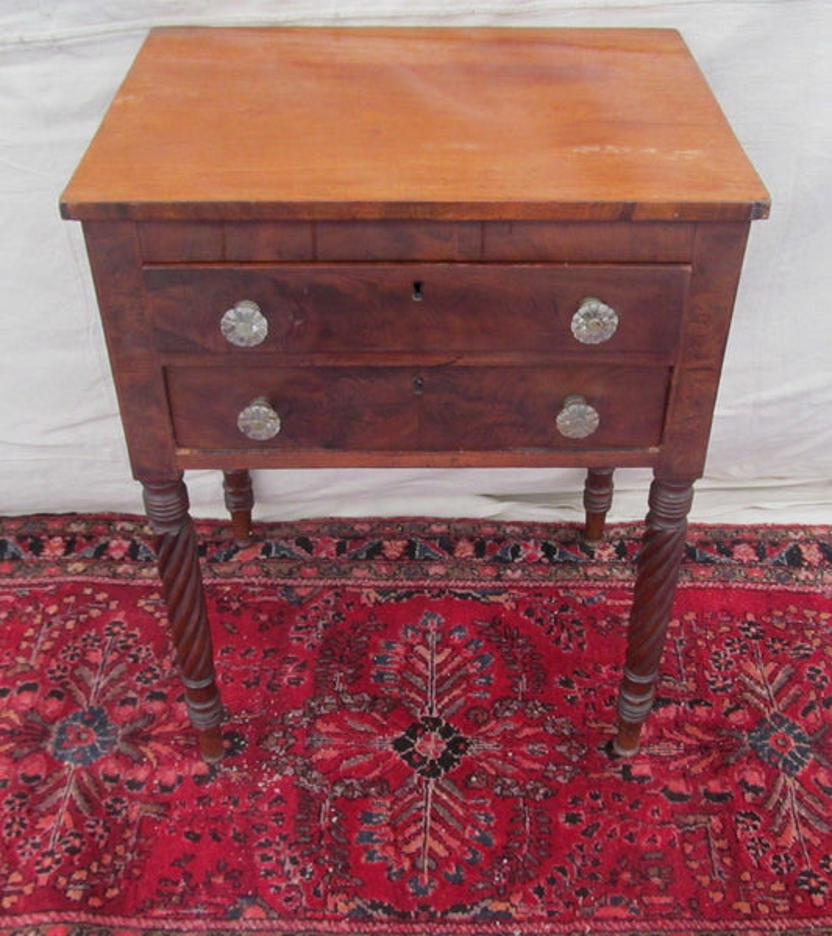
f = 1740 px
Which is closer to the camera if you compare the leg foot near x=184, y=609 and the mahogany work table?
The mahogany work table
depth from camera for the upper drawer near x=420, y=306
1.45m
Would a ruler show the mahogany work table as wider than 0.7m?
No
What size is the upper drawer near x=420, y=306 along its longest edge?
0.44m
